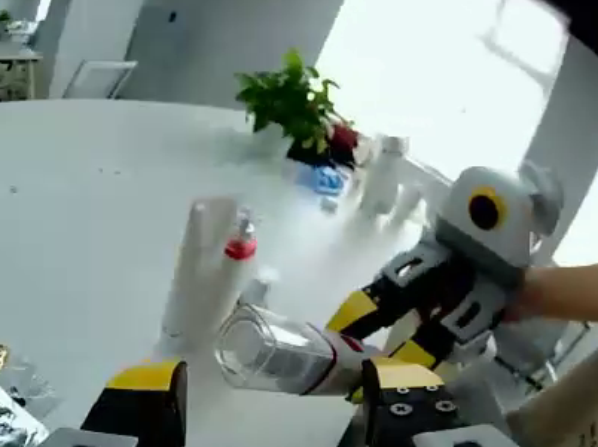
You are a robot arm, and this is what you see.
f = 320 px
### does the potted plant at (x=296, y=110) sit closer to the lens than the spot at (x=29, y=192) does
No.

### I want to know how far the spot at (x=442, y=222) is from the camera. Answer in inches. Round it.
That's 8 inches.

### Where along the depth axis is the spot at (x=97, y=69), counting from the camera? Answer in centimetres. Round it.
About 88 centimetres.

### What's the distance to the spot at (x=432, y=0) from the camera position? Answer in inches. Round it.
Estimated at 70 inches.

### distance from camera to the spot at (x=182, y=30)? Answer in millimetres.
2476 millimetres.

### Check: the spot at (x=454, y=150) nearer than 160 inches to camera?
Yes.

